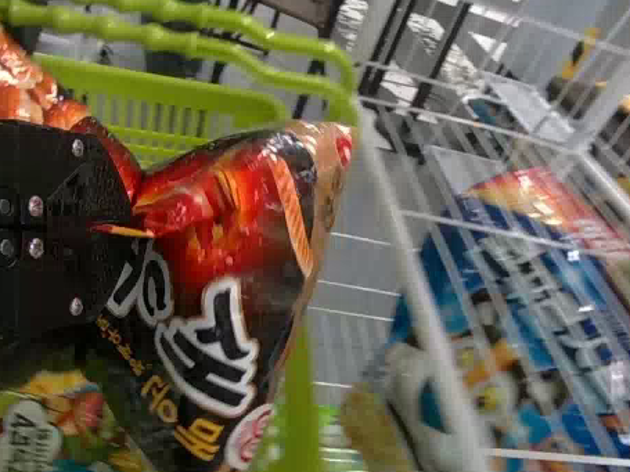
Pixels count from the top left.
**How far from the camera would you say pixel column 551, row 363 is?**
Estimated at 15.7 in.

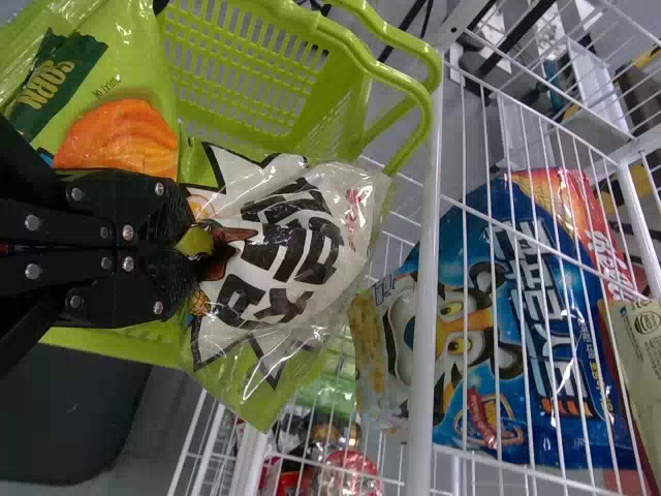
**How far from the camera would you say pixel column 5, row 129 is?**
Estimated at 3.6 in.

